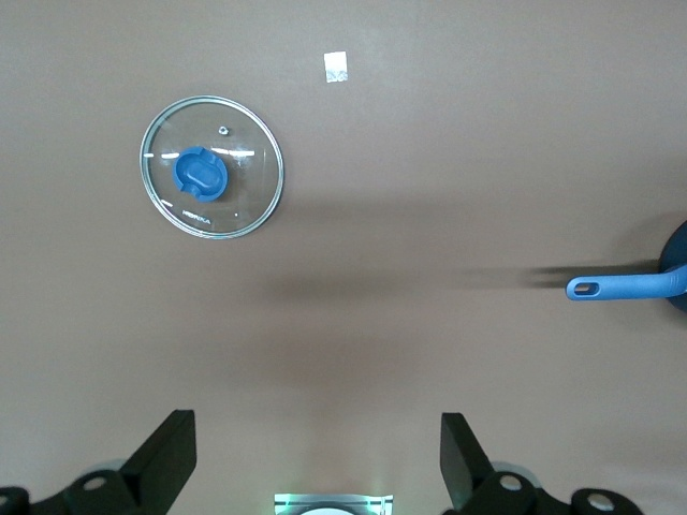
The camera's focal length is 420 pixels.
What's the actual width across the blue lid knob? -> Approximately 60 millimeters.
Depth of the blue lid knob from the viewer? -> About 472 millimeters from the camera.
